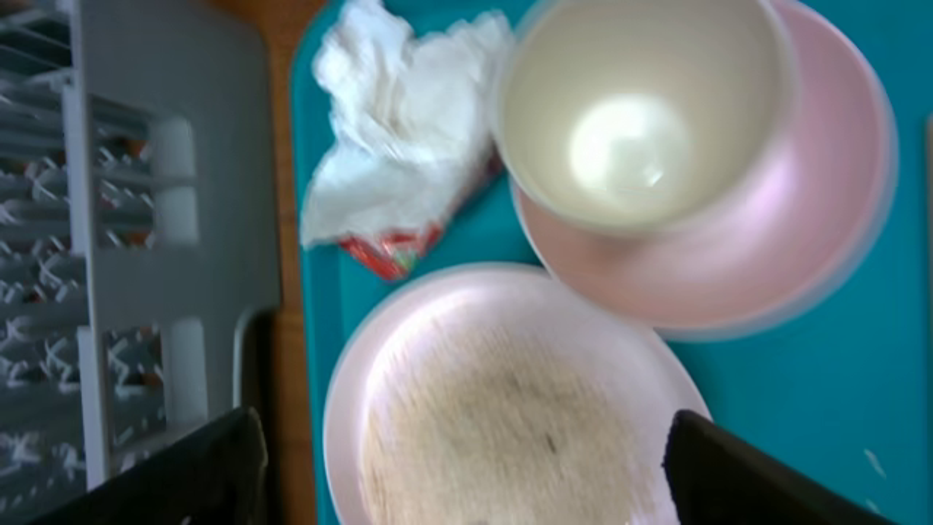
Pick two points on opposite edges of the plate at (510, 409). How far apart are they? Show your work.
True size ≈ 17.4 cm
Edge pixels: (328, 393), (699, 393)
Apparent size = 699 − 328 = 371 px
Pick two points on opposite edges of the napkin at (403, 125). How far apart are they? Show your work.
True size ≈ 12.5 cm
Edge pixels: (389, 278), (413, 34)
Apparent size = √((413 − 389)² + (278 − 34)²) = 245 px
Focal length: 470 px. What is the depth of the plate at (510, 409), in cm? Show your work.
Depth = focal length × true size / apparent size = 470 × 17.4 / 371 = 22.0 cm
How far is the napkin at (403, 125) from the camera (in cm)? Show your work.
Depth = focal length × true size / apparent size = 470 × 12.5 / 245 = 24.0 cm
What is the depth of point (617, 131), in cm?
20.7
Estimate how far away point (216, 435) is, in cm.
7.9
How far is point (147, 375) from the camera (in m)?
0.29
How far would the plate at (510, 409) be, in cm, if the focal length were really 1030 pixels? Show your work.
Depth = focal length × true size / apparent size = 1030 × 17.4 / 371 = 48.3 cm
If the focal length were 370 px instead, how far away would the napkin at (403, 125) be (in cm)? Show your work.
Depth = focal length × true size / apparent size = 370 × 12.5 / 245 = 18.9 cm
